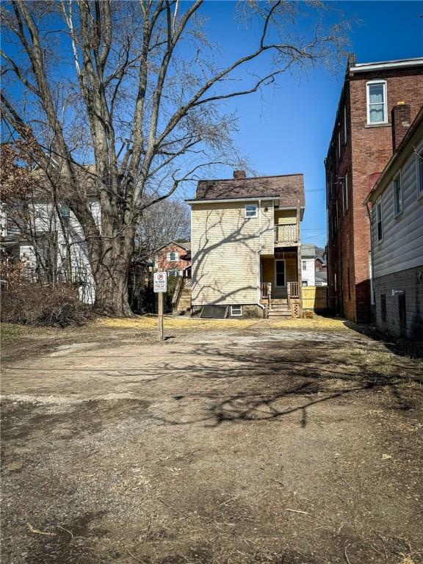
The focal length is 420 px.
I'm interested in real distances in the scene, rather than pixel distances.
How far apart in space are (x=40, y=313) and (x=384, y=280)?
36.7 feet

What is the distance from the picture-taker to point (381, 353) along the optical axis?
8188 millimetres

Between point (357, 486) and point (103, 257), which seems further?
point (103, 257)

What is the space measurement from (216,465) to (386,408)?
2.19 meters

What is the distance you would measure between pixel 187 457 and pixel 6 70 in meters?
21.2

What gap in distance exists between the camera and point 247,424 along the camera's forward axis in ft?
13.1

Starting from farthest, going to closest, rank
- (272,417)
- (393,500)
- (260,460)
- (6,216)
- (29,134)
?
1. (6,216)
2. (29,134)
3. (272,417)
4. (260,460)
5. (393,500)

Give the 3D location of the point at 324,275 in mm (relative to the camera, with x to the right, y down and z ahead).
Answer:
(18733, -1037, 70125)

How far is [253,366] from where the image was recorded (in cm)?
720

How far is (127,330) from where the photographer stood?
15.3 metres

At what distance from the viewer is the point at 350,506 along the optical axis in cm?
247

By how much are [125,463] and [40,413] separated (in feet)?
5.97

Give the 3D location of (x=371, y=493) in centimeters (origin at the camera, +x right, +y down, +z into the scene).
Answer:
(99, 131, 261)

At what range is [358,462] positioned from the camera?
308cm

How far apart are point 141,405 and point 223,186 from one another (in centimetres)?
2337

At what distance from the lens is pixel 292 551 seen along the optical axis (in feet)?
6.79

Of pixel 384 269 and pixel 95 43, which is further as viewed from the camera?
pixel 95 43

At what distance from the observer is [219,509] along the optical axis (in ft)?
8.13

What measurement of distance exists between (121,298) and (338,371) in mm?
14764

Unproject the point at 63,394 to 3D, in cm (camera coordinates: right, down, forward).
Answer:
(-186, 142, 532)

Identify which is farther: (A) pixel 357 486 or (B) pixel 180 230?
(B) pixel 180 230

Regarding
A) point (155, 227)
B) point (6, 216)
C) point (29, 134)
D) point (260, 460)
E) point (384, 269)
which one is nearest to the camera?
point (260, 460)

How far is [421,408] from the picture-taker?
4.36m
